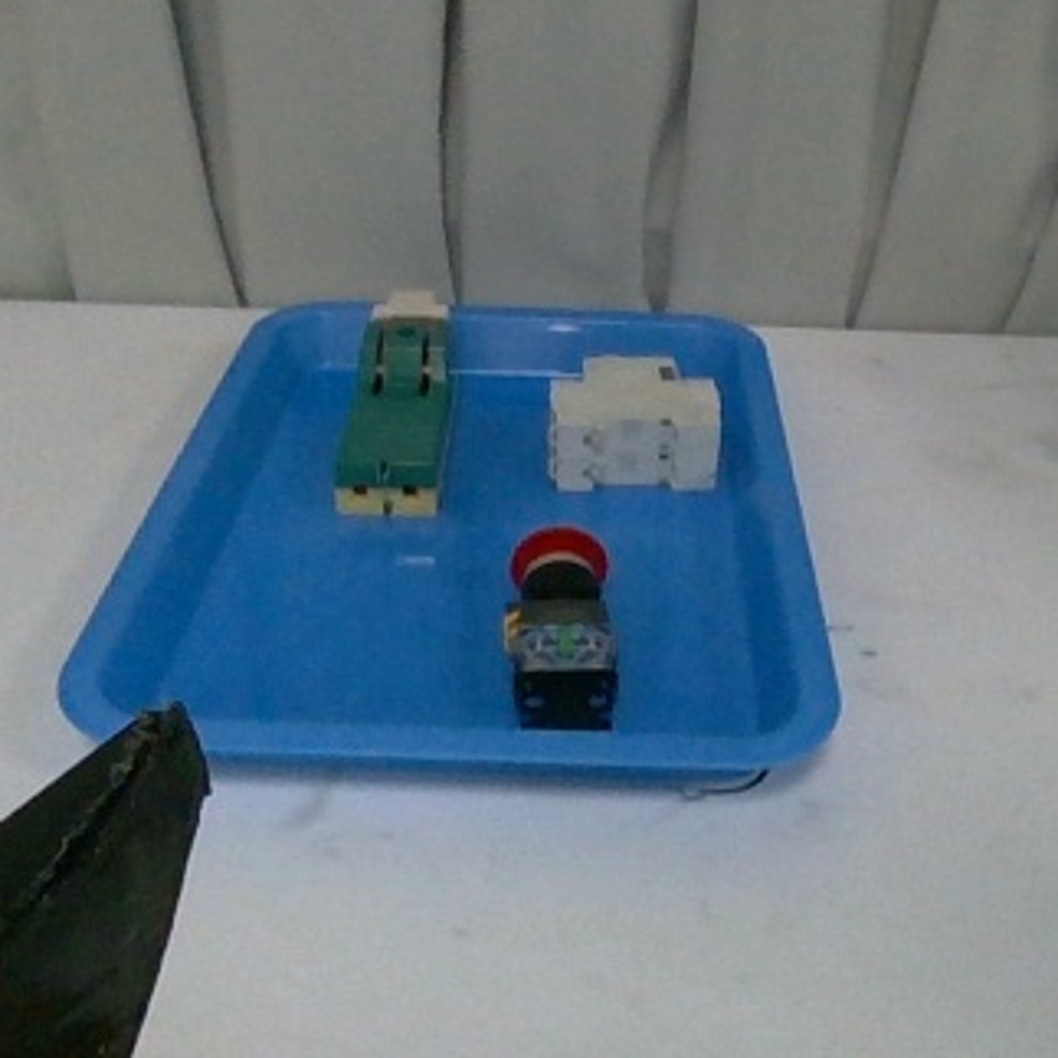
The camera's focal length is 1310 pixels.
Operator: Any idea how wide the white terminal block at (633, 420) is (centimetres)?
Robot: Maybe 7.4 cm.
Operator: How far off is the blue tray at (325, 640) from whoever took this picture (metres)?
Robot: I'd say 0.502 m.
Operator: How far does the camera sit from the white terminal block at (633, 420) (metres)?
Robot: The camera is 0.578 m from the white terminal block at (633, 420).
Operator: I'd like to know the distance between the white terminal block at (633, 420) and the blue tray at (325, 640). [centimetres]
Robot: 16.6 cm or so.
